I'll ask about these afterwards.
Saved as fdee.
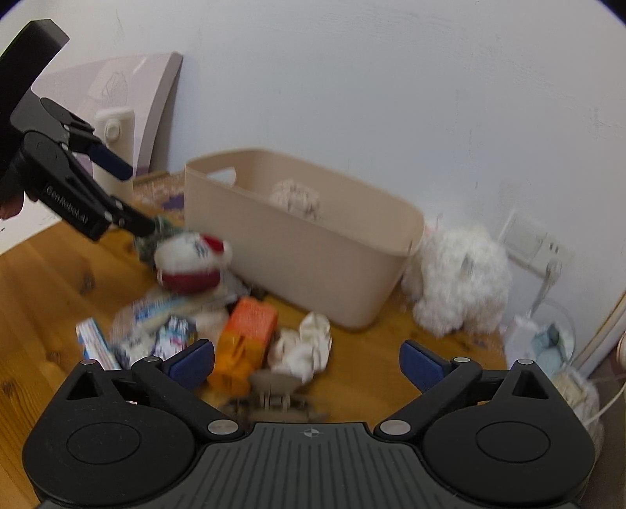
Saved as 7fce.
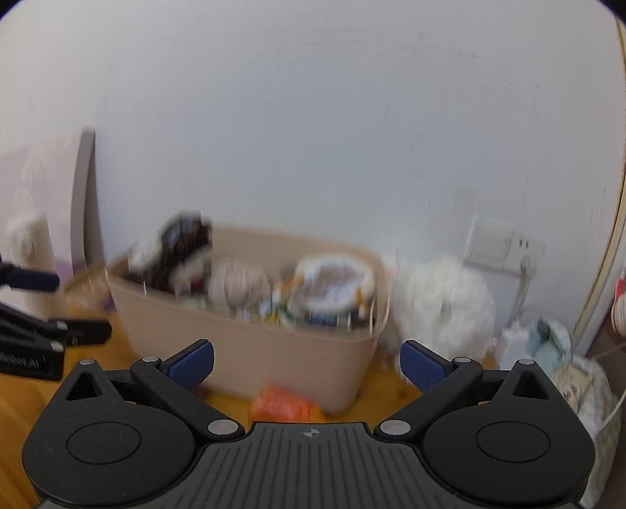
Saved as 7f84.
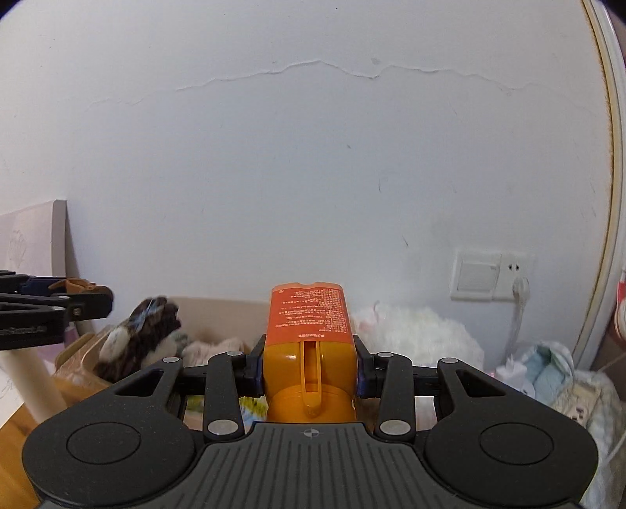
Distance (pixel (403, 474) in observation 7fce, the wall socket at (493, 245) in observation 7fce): 0.517 m
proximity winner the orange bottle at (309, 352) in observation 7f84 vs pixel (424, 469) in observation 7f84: pixel (424, 469) in observation 7f84
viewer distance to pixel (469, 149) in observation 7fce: 0.391 m
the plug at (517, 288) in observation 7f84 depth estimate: 0.438 m
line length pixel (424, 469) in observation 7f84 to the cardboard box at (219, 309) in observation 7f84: 0.383 m
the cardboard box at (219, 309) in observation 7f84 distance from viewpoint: 0.392 m
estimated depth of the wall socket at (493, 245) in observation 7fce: 0.451 m
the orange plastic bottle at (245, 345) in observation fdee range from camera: 0.223 m
